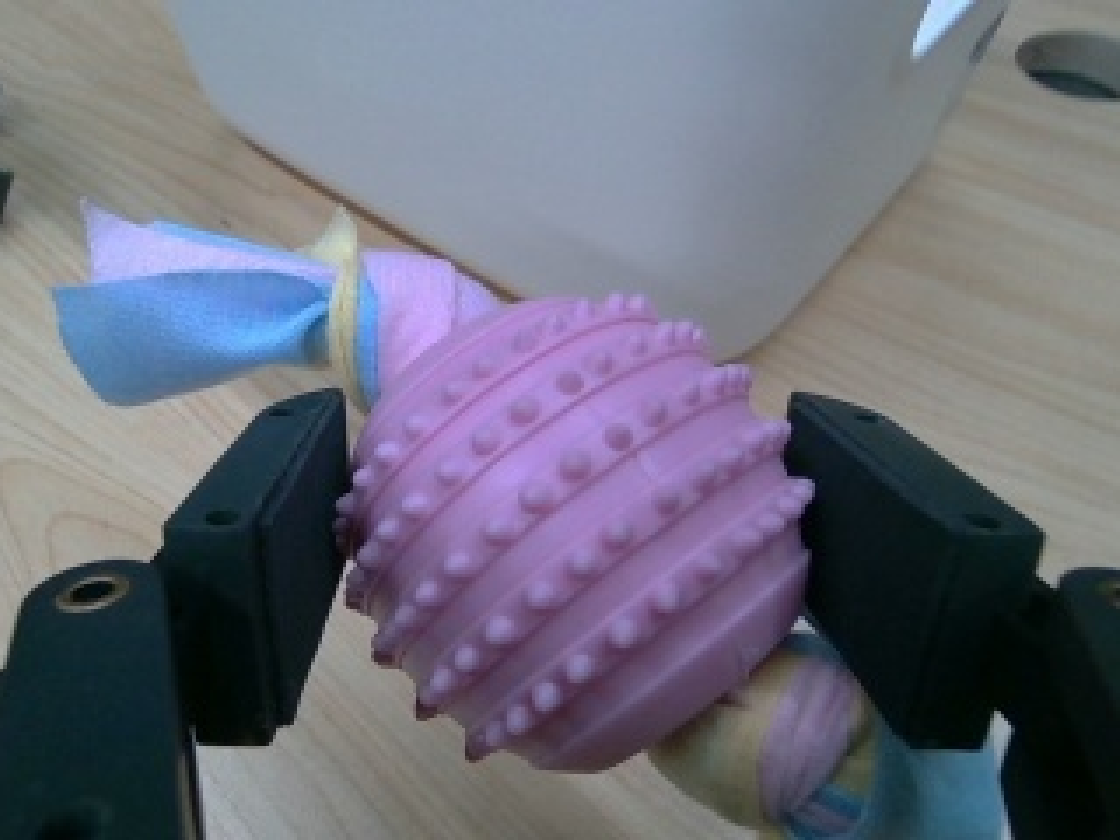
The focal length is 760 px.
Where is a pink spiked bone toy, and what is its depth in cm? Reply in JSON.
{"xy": [572, 505], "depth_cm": 7.3}
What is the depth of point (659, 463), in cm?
7.5
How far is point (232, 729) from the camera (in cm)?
7.3
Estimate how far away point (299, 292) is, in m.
0.092
